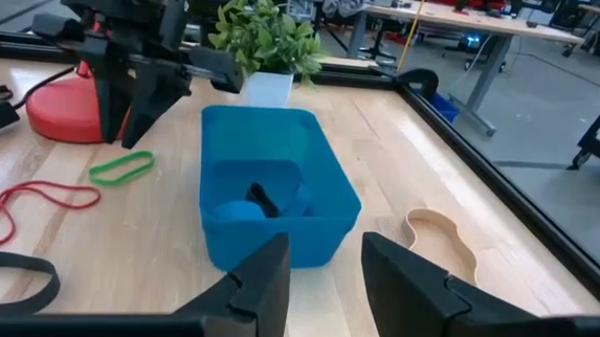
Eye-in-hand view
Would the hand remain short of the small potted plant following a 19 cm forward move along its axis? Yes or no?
Yes

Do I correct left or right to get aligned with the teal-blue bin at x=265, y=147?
Left

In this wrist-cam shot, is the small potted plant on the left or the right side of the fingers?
Left

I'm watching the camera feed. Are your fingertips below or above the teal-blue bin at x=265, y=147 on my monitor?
Below

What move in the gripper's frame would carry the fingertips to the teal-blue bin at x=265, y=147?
Left 4.4 cm, then down 4.2 cm, then forward 30.7 cm

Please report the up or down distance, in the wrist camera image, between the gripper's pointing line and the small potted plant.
Up 7.5 cm

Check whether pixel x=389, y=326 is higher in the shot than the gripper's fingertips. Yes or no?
No

